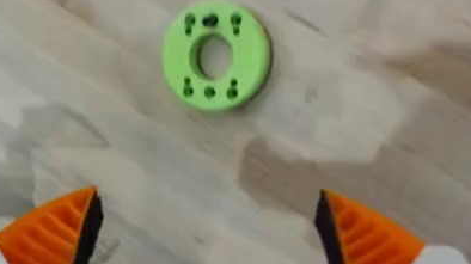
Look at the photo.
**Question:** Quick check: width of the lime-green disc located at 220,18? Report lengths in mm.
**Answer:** About 90 mm across.

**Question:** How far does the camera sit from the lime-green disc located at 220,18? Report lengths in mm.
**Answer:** Approximately 344 mm.

